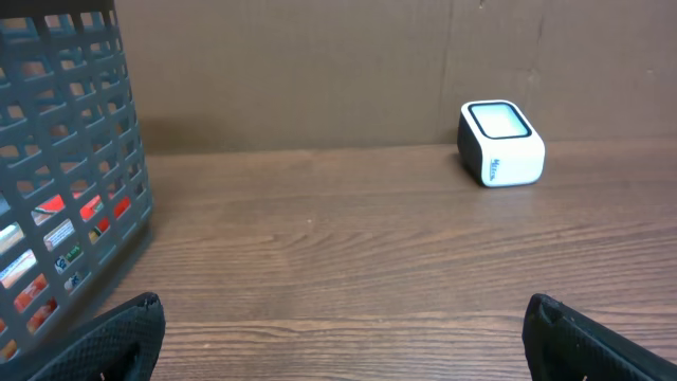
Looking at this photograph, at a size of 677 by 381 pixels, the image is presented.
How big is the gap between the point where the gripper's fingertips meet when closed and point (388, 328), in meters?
0.21

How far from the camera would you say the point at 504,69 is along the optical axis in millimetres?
564

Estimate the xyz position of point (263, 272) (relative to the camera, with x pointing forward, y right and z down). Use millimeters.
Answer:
(354, -79, 83)

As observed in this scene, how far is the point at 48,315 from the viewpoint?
0.25 meters

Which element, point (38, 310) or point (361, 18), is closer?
point (38, 310)

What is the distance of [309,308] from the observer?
311 millimetres

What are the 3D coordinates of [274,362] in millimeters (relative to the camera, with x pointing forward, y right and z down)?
(266, -51, 133)

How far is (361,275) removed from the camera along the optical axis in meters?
0.34

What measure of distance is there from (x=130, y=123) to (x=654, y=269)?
540mm

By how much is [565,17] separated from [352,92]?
1.140 feet

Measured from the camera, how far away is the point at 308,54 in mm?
563

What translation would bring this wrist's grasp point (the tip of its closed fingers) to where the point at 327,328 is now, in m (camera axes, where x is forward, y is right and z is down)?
(0.197, -0.010, 0.083)

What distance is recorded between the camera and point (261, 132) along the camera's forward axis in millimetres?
633

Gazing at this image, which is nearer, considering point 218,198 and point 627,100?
point 218,198

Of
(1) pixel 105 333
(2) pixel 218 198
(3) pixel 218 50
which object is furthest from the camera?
(3) pixel 218 50

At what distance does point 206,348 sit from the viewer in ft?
0.92

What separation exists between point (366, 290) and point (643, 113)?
0.62m

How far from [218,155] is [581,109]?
64.7 cm

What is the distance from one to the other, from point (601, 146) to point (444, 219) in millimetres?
378

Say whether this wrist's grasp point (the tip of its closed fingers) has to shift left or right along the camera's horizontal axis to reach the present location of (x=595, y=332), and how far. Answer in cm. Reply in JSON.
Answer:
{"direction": "right", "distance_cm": 5.3}

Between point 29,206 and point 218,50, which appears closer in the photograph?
point 29,206

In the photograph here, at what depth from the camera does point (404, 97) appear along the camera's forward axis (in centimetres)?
59.1

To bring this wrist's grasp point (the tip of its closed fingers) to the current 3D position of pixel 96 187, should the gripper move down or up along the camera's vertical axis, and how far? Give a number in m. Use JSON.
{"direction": "up", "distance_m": 0.037}

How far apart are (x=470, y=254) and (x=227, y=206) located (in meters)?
0.31

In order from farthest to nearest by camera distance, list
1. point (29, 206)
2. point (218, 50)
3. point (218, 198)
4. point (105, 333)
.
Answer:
1. point (218, 50)
2. point (218, 198)
3. point (29, 206)
4. point (105, 333)

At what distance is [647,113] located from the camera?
0.60m

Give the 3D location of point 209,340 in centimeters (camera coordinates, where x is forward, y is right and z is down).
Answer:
(28.6, -10.9, 12.5)
